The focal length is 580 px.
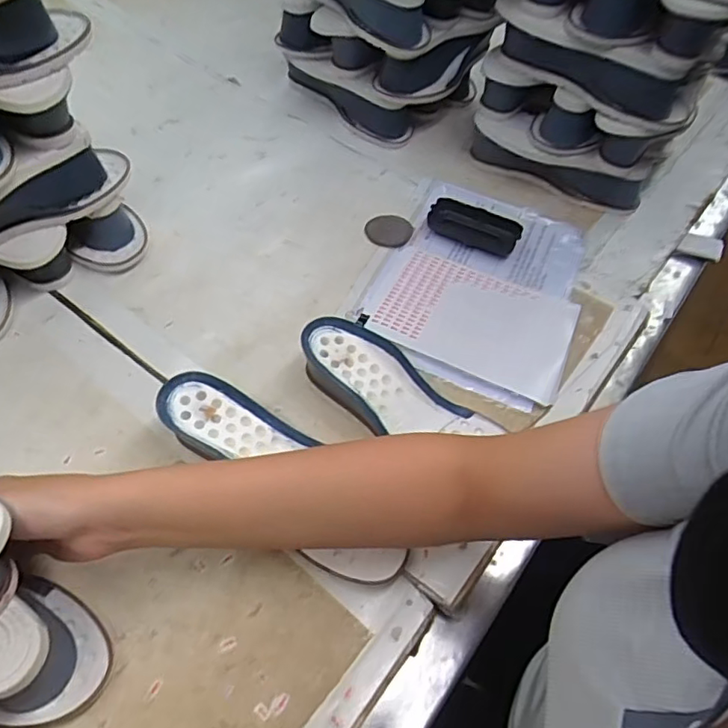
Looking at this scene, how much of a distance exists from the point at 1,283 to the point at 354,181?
42.9 cm

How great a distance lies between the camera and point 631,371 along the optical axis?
63.7 centimetres

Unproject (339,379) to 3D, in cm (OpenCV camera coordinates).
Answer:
(-2.2, 1.4, 52.5)

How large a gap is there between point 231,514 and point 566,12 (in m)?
0.635

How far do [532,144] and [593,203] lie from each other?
0.116 meters

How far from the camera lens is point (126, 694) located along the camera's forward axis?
403 mm

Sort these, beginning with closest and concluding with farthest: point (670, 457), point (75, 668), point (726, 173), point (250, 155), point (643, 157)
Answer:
point (670, 457) < point (75, 668) < point (643, 157) < point (250, 155) < point (726, 173)

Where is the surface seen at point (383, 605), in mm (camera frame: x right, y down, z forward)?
(15, 189, 455)

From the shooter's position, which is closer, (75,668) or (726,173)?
(75,668)

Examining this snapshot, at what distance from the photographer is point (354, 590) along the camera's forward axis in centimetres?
45.9

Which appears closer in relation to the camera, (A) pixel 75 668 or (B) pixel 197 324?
(A) pixel 75 668

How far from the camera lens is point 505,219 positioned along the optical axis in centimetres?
71.2

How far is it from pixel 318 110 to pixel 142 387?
1.723 ft

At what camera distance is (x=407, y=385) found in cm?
53.6

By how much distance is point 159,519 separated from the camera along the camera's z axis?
366 mm

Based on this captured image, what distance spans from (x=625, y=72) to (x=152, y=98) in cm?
64.0

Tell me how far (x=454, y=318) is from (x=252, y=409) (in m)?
0.251

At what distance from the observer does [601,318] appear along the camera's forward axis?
64.9 centimetres

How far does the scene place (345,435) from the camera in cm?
53.8

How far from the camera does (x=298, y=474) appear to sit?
0.381 meters

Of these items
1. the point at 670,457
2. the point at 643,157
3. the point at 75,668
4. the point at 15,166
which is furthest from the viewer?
the point at 643,157

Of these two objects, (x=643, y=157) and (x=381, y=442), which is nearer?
(x=381, y=442)

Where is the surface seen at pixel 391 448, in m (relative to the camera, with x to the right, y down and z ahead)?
(0.019, 0.058, 0.400)
